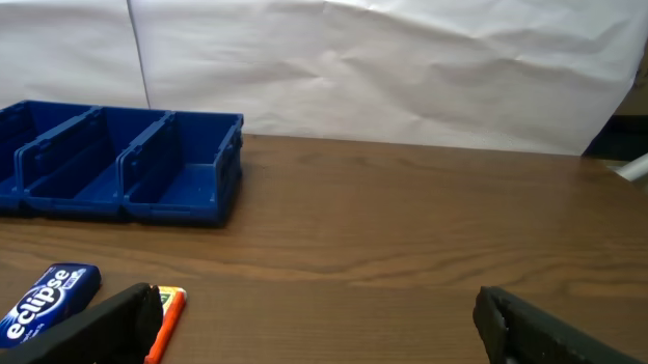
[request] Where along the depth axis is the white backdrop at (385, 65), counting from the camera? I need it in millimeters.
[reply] Maybe 539 mm.
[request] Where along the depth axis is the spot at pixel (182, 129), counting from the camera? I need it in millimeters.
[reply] Maybe 466 mm.
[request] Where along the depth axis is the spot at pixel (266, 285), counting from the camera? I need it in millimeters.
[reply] Maybe 314 mm.
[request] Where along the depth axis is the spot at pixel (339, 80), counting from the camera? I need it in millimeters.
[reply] Maybe 550 mm.
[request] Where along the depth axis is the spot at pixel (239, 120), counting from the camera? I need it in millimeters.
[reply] Maybe 433 mm.
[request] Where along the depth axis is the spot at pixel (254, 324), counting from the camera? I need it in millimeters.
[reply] Maybe 278 mm.
